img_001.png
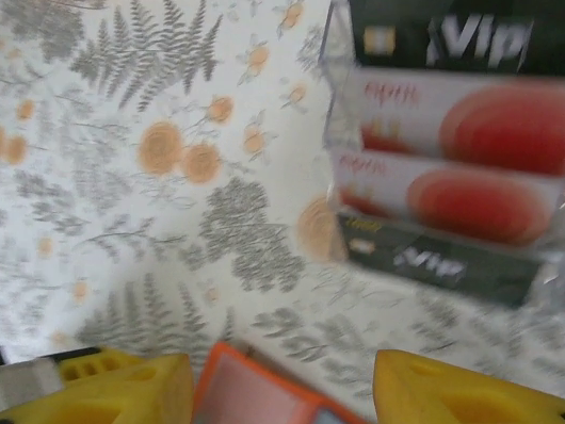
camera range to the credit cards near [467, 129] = 0.15 meters
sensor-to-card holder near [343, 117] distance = 0.17 meters
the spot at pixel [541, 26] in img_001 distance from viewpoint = 0.12 meters
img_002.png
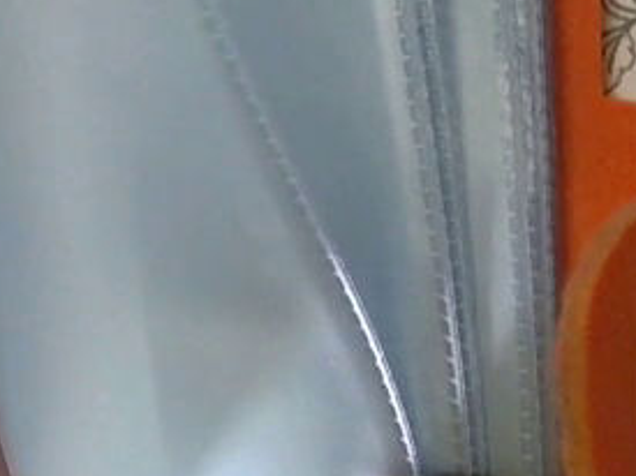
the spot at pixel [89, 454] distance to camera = 0.11 meters
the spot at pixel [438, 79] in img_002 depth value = 0.08 meters
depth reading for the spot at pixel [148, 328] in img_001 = 0.29 meters
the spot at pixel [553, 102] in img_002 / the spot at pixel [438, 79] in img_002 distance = 0.01 meters
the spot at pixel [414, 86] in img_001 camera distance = 0.15 meters
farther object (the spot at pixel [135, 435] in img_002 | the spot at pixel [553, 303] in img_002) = the spot at pixel [135, 435] in img_002
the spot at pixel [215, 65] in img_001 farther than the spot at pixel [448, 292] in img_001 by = 0.09 meters
